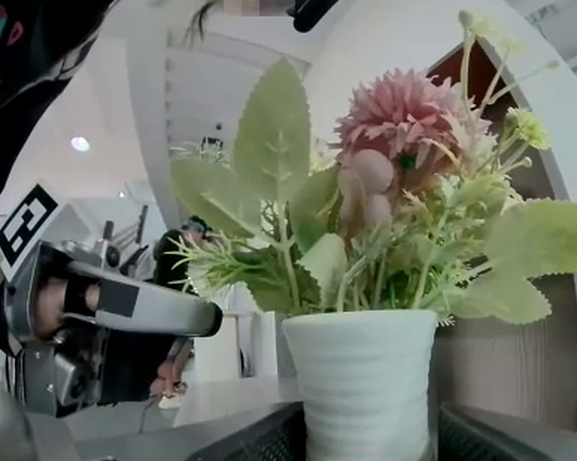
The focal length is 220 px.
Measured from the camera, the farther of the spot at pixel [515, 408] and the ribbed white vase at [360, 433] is the spot at pixel [515, 408].
